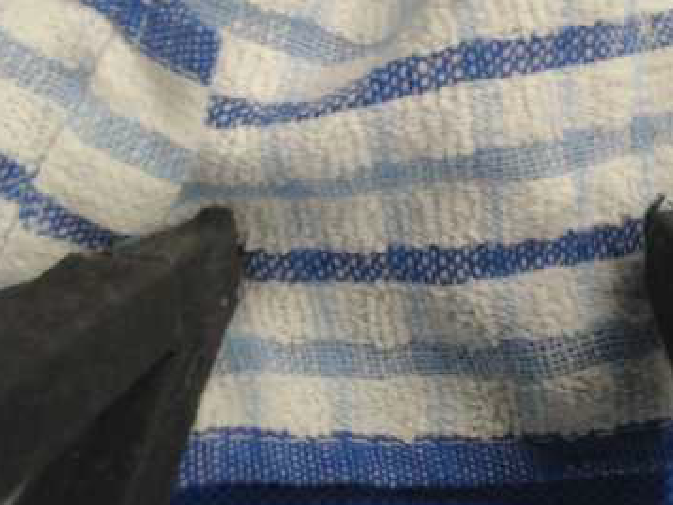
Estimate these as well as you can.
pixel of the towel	[443, 116]
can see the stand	no
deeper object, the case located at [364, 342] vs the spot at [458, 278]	not found
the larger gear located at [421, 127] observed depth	not visible
